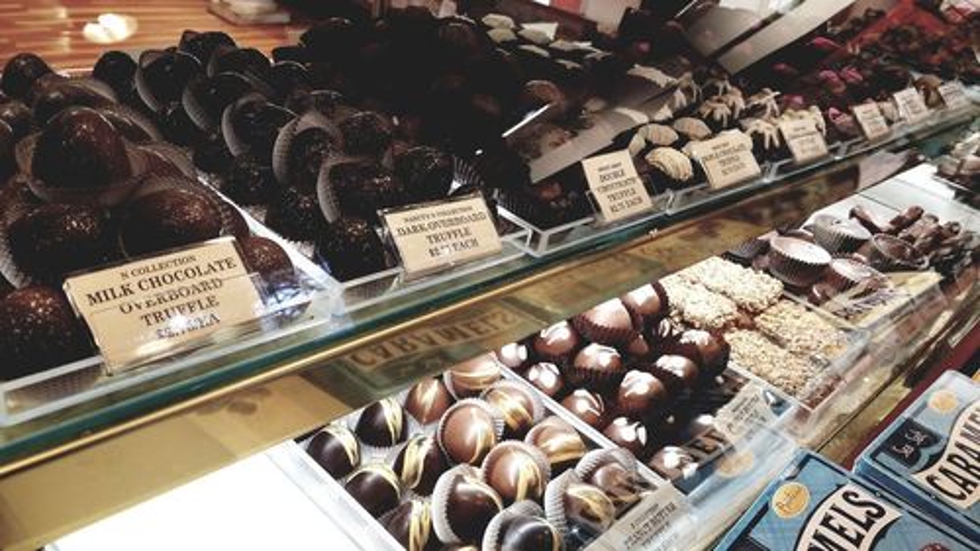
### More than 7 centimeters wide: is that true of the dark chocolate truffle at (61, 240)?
no

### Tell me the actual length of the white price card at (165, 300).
6.2 centimeters.

